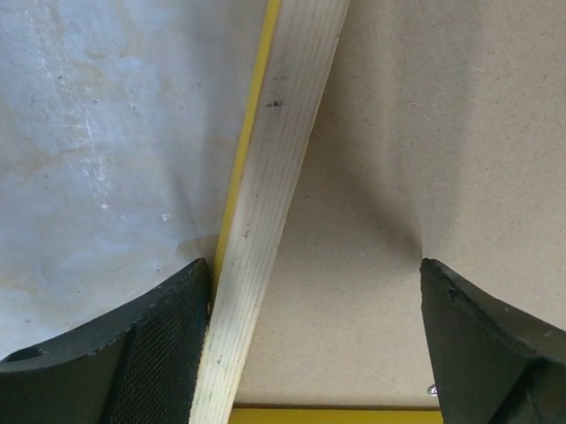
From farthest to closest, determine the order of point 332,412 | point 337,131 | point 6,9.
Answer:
point 332,412, point 337,131, point 6,9

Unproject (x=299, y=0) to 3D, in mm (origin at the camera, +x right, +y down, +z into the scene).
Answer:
(4, -51, 108)

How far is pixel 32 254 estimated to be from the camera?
0.146 m

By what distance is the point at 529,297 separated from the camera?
17.4 centimetres

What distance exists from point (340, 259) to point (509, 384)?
0.086 metres

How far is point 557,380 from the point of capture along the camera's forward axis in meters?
0.062

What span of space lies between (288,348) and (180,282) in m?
0.072

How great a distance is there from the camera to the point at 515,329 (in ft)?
0.278

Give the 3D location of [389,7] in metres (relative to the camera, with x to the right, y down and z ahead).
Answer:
(0.029, -0.054, 0.117)

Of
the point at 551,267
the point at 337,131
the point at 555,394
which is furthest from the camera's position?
the point at 551,267

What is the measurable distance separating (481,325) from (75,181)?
0.376 ft

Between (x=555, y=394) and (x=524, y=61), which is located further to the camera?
(x=524, y=61)

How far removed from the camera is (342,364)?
18.8 centimetres

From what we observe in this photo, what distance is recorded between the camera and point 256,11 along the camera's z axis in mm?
113

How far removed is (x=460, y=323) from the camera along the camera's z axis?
104 mm

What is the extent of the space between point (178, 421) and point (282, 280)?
6.2 cm

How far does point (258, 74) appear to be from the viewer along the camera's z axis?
0.119 m

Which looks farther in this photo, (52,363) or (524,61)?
(524,61)

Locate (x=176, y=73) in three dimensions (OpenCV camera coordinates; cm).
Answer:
(-2.8, -3.6, 11.9)

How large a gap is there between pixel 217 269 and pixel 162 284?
0.029m

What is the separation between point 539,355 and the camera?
0.230 feet

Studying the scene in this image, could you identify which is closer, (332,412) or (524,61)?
(524,61)

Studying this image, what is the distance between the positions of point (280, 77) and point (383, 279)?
0.280 feet
